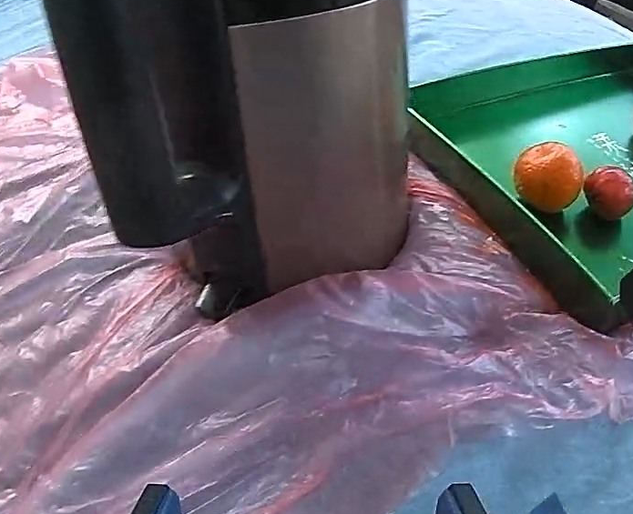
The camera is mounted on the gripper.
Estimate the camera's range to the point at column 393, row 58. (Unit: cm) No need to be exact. Approx. 24 cm.
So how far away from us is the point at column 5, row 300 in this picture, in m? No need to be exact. Approx. 0.30 m.
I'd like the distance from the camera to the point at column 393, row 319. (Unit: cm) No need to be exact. Approx. 27 cm.
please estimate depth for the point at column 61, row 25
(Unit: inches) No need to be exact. Approx. 6 in.
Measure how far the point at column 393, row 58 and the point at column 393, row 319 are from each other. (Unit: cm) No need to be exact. Approx. 12 cm.
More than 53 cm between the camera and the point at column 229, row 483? No.
